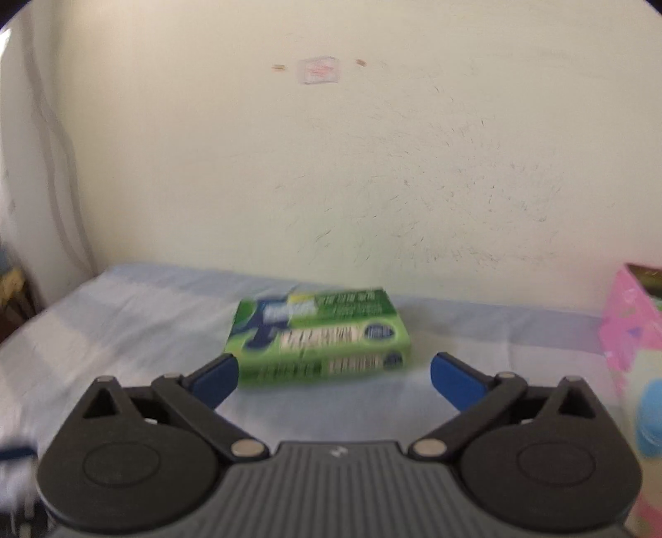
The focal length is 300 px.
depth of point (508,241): 23.4 centimeters.
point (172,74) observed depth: 24.8 centimeters.
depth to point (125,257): 43.7 centimeters.
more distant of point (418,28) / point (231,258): Point (231,258).
